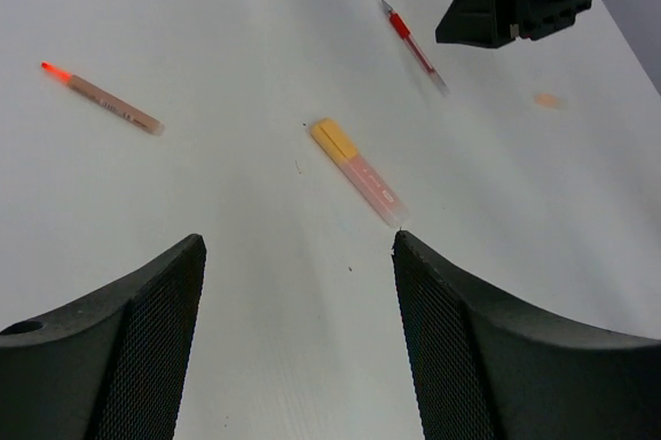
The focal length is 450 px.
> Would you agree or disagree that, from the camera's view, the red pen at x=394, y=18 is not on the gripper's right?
Disagree.
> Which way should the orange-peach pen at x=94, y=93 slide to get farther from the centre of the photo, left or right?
Left.
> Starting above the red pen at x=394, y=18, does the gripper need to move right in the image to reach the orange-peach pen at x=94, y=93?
No.
